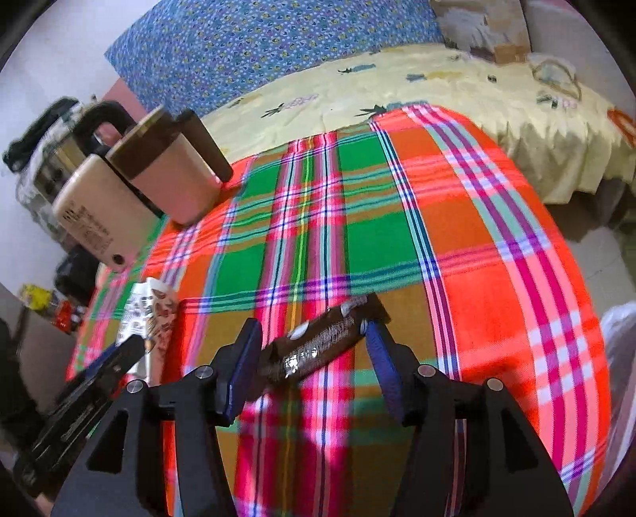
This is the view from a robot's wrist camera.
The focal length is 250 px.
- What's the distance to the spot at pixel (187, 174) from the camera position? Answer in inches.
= 9.8
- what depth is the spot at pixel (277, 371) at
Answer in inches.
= 4.7
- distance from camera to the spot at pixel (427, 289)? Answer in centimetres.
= 11.8
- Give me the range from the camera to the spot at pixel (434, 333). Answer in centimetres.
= 10.4
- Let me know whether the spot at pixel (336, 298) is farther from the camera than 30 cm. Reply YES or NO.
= NO.
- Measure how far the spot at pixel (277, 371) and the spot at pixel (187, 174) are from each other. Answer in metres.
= 0.245
